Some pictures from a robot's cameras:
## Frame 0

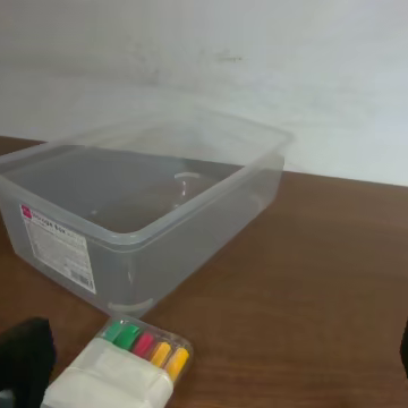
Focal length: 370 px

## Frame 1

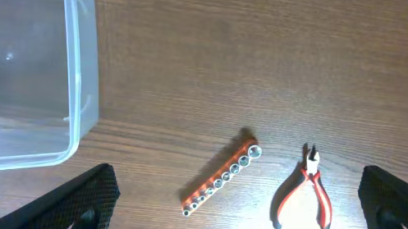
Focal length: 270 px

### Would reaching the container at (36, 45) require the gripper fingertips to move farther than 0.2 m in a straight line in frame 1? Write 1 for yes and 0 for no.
1

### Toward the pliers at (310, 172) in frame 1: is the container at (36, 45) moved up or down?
down

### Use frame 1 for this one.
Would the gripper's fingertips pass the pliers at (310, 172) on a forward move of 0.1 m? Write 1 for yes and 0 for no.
0

